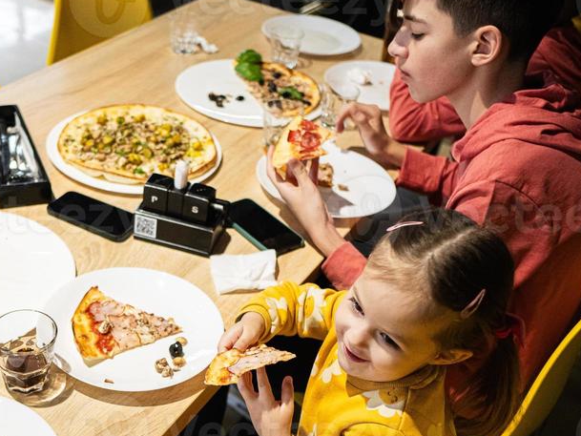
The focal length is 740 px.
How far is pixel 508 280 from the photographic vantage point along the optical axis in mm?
1111

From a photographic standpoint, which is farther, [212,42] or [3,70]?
[3,70]

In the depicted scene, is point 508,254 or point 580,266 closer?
point 508,254

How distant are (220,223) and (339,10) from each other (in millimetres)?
3151

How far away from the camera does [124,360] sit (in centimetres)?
120

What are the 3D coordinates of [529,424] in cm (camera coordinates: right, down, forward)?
(49, 43, 162)

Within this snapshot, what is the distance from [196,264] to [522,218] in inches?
23.8

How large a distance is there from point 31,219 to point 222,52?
104 cm

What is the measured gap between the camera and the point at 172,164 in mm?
1693

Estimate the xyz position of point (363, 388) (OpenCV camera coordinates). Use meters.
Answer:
(0.11, 0.26, 1.15)

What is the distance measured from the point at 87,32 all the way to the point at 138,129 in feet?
3.12

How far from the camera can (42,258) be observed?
4.48ft

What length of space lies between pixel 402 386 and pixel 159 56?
4.73 feet

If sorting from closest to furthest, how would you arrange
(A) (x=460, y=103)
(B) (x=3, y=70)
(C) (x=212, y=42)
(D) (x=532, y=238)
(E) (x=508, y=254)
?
1. (E) (x=508, y=254)
2. (D) (x=532, y=238)
3. (A) (x=460, y=103)
4. (C) (x=212, y=42)
5. (B) (x=3, y=70)

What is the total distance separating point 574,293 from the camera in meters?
1.61

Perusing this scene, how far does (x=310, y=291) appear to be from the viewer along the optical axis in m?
1.32

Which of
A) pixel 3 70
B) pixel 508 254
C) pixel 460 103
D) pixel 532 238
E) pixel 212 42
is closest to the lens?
pixel 508 254

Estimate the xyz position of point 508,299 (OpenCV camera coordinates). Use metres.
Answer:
(0.31, 0.12, 1.13)

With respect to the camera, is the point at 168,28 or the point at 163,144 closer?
the point at 163,144

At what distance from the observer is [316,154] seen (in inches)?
65.3

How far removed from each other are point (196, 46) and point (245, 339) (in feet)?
4.34

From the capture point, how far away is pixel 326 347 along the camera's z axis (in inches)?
49.9

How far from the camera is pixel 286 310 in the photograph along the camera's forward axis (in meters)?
1.28
